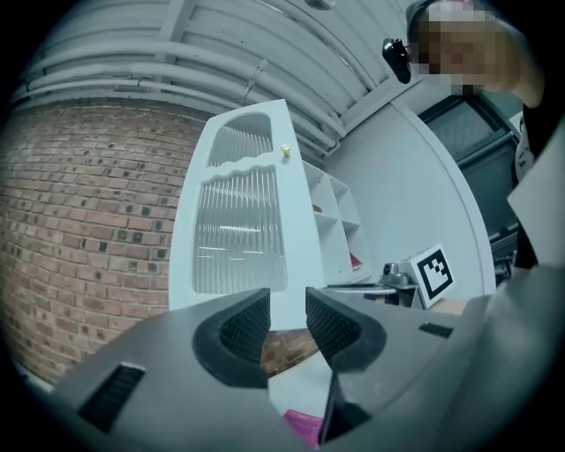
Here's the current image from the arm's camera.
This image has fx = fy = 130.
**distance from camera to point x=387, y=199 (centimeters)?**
95.4 cm

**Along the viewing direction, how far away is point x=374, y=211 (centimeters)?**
104.2 cm

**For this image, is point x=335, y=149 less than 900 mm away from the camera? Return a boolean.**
False

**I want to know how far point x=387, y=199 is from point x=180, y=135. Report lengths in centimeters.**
159.8 cm

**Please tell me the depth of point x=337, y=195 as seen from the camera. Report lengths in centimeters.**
100.4 cm

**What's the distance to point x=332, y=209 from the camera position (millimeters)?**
735 mm

